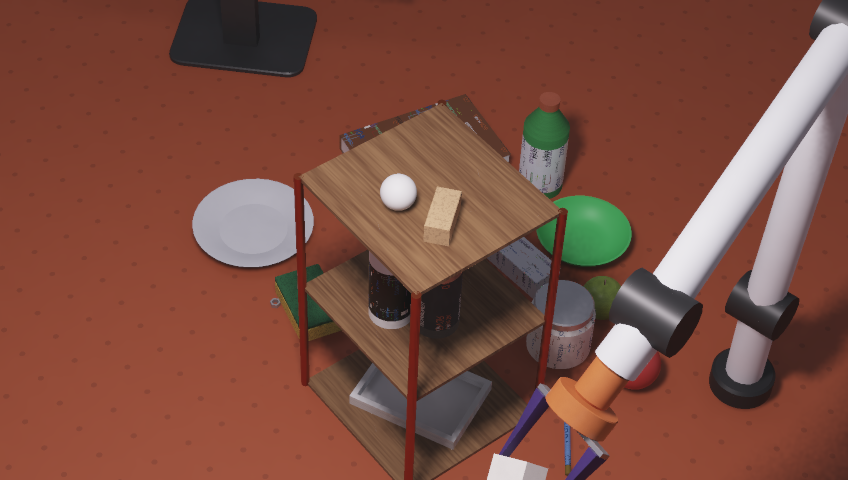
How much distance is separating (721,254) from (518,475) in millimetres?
311

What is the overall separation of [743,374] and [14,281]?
1.025 m

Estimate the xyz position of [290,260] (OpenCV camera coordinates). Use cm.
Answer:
(-19.3, 3.0, 244.2)

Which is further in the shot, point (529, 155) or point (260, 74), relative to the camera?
point (260, 74)

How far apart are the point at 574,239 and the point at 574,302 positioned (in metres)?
0.220

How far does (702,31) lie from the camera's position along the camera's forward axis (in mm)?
2812

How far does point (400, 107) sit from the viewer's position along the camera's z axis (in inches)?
104.94

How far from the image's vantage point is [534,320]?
2116 millimetres

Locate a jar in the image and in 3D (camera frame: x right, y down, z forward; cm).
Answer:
(566,325), at (19.0, 11.4, 225.3)

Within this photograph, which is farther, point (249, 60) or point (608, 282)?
point (249, 60)

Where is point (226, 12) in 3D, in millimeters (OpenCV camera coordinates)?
(-314, -362, 2690)

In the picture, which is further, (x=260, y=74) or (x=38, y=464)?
(x=260, y=74)

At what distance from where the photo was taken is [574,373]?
2.319m

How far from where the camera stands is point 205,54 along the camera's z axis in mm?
2720

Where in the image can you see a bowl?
(589, 232)

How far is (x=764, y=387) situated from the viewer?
2.269 m

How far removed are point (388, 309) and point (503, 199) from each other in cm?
21.0

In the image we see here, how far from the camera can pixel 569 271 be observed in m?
2.444

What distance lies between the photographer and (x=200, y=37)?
108.18 inches
